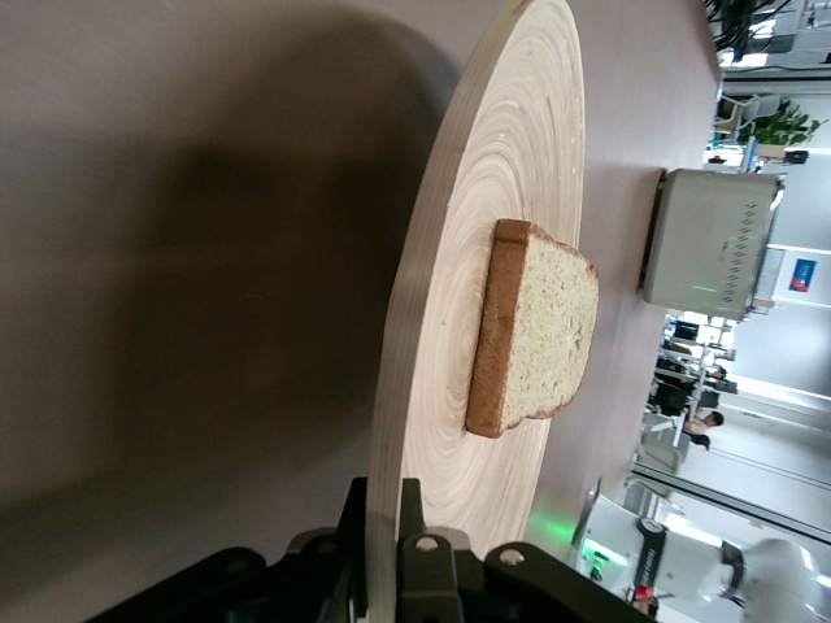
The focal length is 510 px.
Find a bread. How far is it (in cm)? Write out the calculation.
Pixel: (535, 329)
Opposite edges: (521, 421), (550, 237)
Apparent span = √((550 - 521)² + (421 - 237)²) = 186 px
Actual span ≈ 9.7 cm
Distance = focal length · actual span / apparent span = 510 · 9.7 / 186 = 26.6 cm
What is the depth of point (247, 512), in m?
0.202
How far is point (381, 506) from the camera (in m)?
0.124
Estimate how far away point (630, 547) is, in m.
0.938
